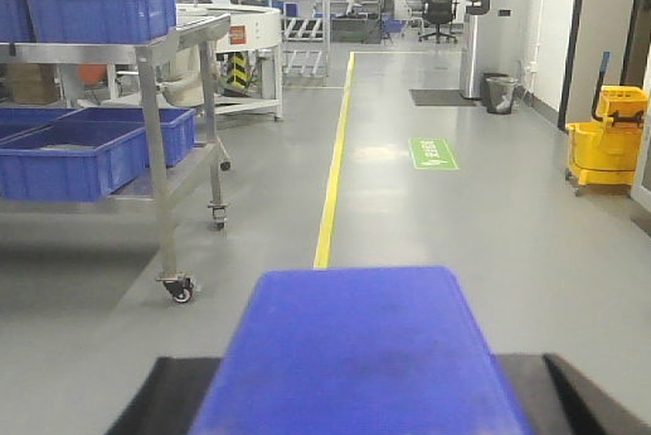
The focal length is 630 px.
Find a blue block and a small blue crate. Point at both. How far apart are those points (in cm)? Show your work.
Blue block: at (359, 425), depth ≈ 7.4 cm
Small blue crate: at (124, 15), depth ≈ 185.8 cm
Difference across the image ≈ 94.7 cm
Depth difference = 185.8 − 7.4 = 178.4 cm
Straight-line distance = √(difference across the image² + depth difference²) = √(94.7² + 178.4²) = 202.0 cm
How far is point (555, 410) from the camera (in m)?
0.092
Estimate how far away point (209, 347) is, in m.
1.904
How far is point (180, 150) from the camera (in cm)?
241.1
